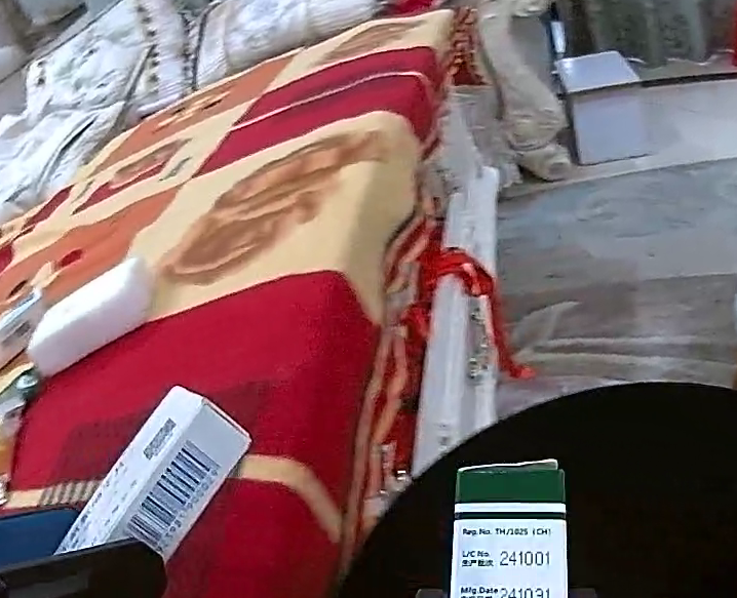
Q1. distance camera the surface at [697, 513]
(in millimetres) Digits only.
A1. 228

Q2. Report the depth value at the surface at [3, 310]. (in millimetres) Digits only.
A2. 586

Q3. Is the surface at [425, 412] at less than 390 mm from the camera? Answer yes or no.
A3. no

